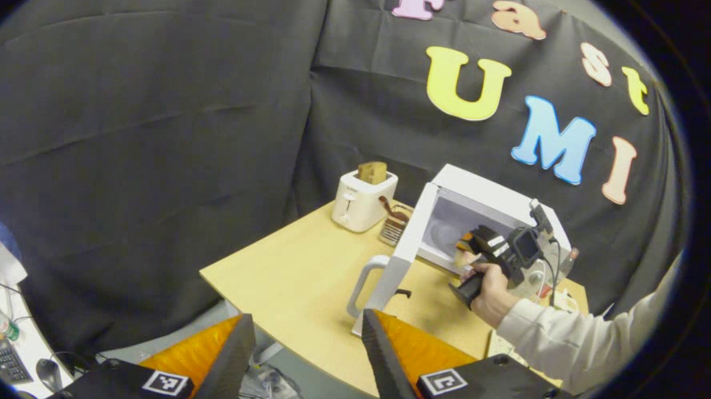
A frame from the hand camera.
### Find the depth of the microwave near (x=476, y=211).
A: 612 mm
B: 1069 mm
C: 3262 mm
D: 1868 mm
A

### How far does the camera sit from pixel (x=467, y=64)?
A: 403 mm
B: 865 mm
B

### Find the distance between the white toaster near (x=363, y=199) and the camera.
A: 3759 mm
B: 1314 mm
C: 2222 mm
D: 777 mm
D

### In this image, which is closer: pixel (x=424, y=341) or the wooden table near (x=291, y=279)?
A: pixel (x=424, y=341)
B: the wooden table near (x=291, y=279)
A

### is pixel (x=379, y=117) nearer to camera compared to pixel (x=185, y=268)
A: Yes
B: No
B

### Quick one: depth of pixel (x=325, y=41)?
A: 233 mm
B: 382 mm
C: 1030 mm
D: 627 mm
C

